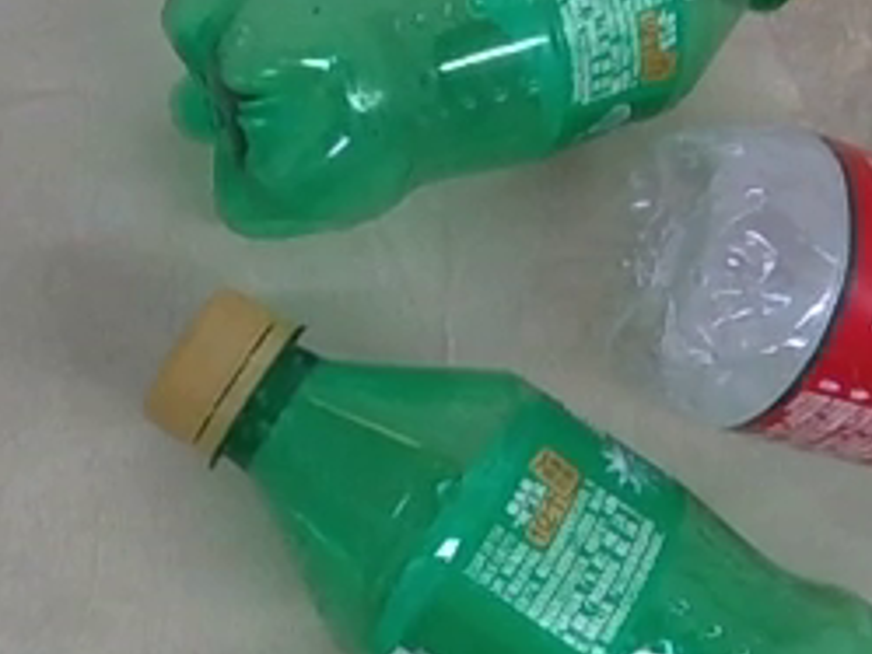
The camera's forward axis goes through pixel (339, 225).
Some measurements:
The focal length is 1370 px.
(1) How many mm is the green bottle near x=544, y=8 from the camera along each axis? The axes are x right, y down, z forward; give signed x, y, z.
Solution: 41, -44, 276
